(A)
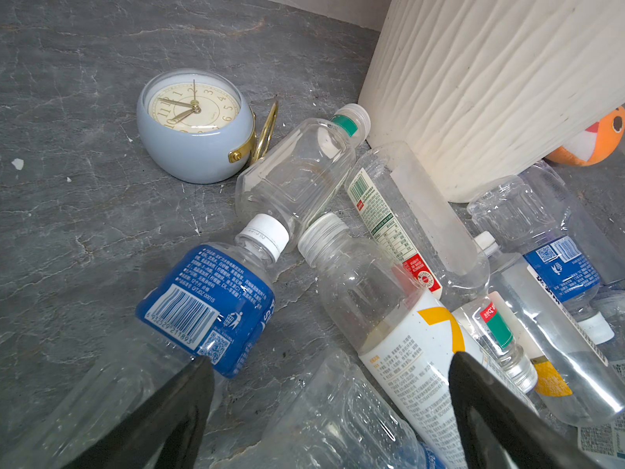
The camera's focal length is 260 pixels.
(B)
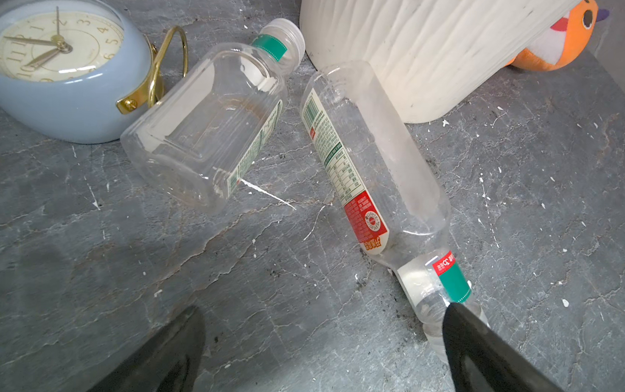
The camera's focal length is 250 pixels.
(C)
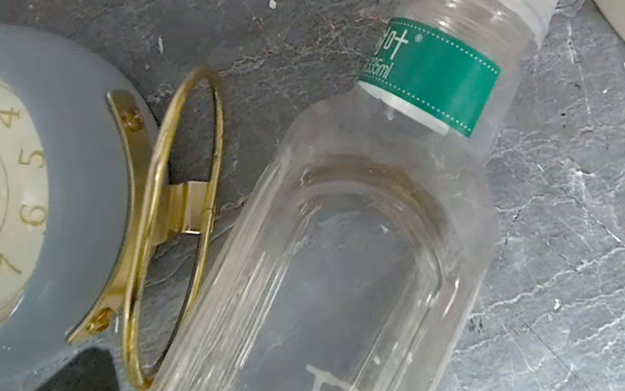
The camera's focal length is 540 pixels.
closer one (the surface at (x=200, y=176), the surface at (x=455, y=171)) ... surface at (x=455, y=171)
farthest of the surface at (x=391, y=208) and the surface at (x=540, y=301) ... surface at (x=540, y=301)
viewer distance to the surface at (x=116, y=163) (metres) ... 0.144
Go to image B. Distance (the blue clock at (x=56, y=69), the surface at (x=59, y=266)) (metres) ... 0.108
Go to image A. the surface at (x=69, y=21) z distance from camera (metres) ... 0.284
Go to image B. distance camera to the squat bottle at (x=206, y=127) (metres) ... 0.152
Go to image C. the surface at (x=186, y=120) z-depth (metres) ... 0.183
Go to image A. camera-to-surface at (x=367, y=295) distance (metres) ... 0.173
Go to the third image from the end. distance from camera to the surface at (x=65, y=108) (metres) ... 0.240
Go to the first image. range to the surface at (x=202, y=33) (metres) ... 0.329
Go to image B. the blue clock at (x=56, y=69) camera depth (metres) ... 0.152
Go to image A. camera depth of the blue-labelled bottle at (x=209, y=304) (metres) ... 0.138
